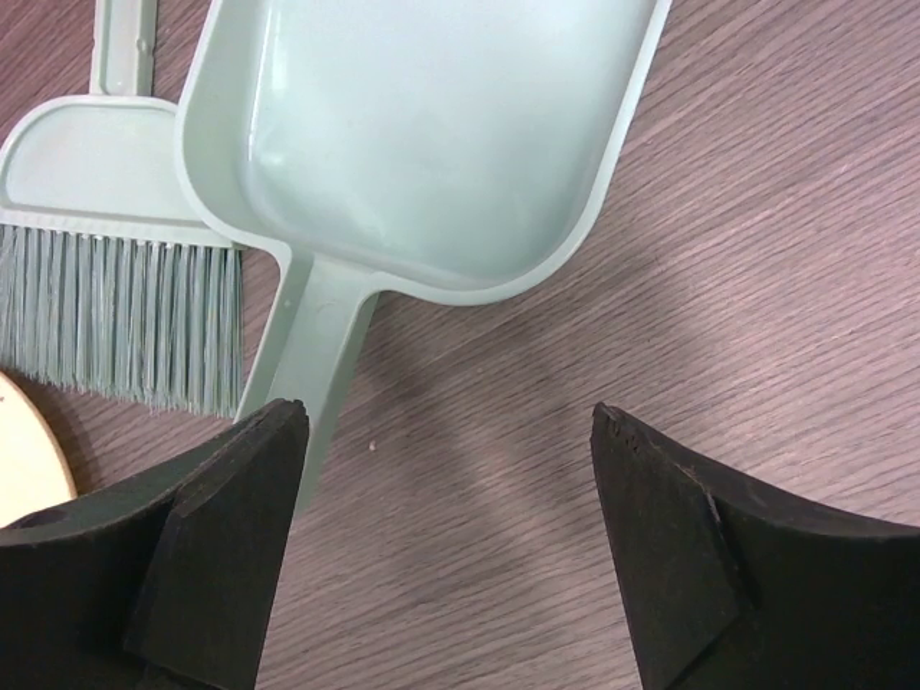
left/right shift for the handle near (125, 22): left: 4.9 in
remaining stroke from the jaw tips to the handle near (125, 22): 6.0 in
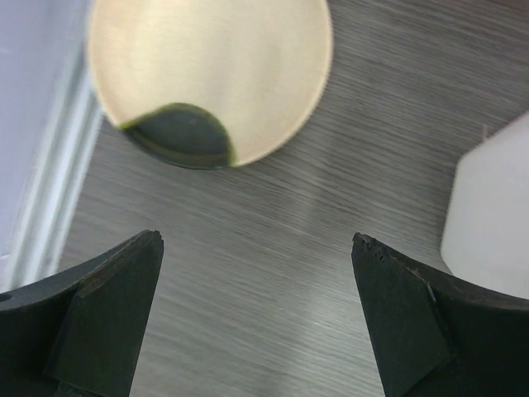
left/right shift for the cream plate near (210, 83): left: 1.2 in
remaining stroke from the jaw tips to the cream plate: 4.4 in
